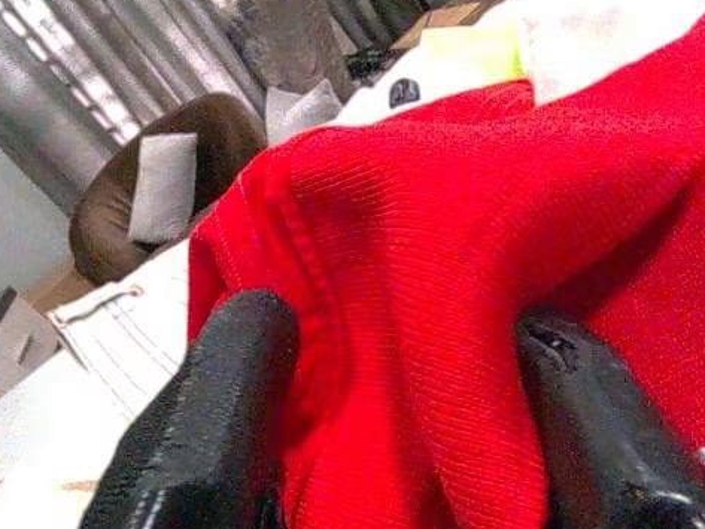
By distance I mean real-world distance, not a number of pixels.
- Determine the distance from the spot at pixel (543, 468) to the spot at pixel (623, 187). Round it.
- approximately 2 inches
- In this picture, how far from the camera is the spot at pixel (543, 468)? Round it.
- approximately 3 inches
- distance camera the spot at pixel (413, 528)
Round it.
- approximately 4 inches
- What is the depth value of the spot at pixel (282, 270)? Round it.
- approximately 5 inches
- Which of the two, the spot at pixel (291, 508) or the spot at pixel (665, 498), is further from the camera?
- the spot at pixel (291, 508)
- Need depth of the spot at pixel (643, 93) from the camera. Round it.
- approximately 5 inches
- i need the depth for the spot at pixel (623, 187)
Round it.
- approximately 4 inches
